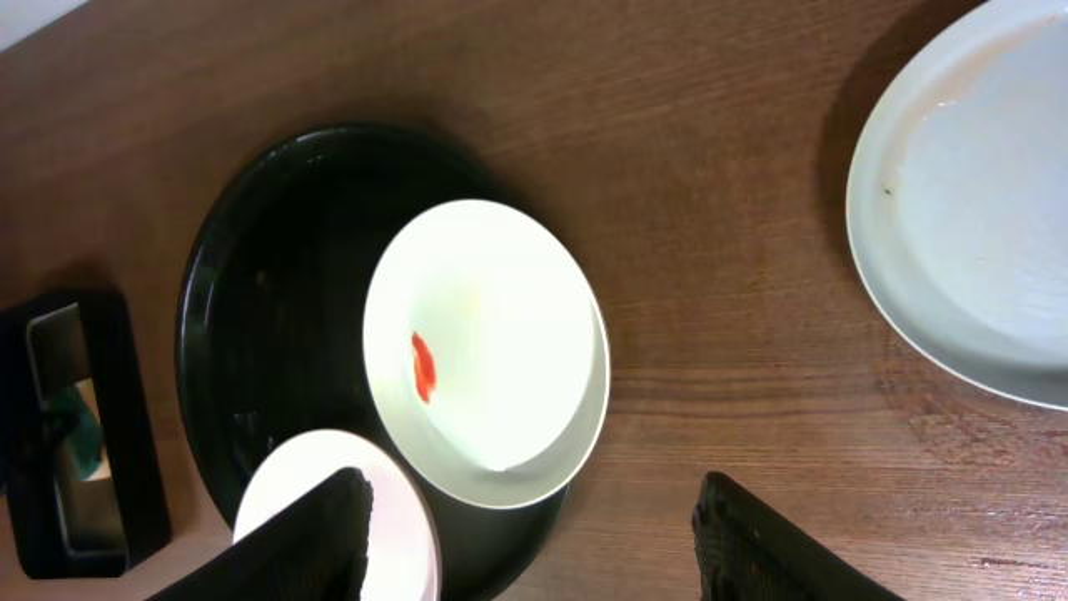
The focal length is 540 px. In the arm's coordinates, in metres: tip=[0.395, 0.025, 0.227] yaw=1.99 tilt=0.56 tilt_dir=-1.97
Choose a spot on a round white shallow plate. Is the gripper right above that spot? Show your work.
Round white shallow plate: pixel (958, 174)
Where the gripper would land: (691, 348)
Offset right in the image ≈ 0.124 m
Offset up in the image ≈ 0.091 m
Image right, in the arm's axes = (cos(yaw), sin(yaw)) = (cos(1.99), sin(1.99)) = (-0.407, 0.913)
Image up, in the arm's axes = (-sin(yaw), cos(yaw)) = (-0.913, -0.407)
Move = offset right · image right + offset up · image up = 0.124 · (-0.407, 0.913) + 0.091 · (-0.913, -0.407) = (-0.134, 0.076) m
New position = tip + move = (0.395, 0.025) + (-0.134, 0.076) = (0.261, 0.101) m
Length of the move = √((-0.134)² + 0.076²) = 0.154 m
Lined up (within 0.02 m)? 0.154 ≥ 0.02, so no
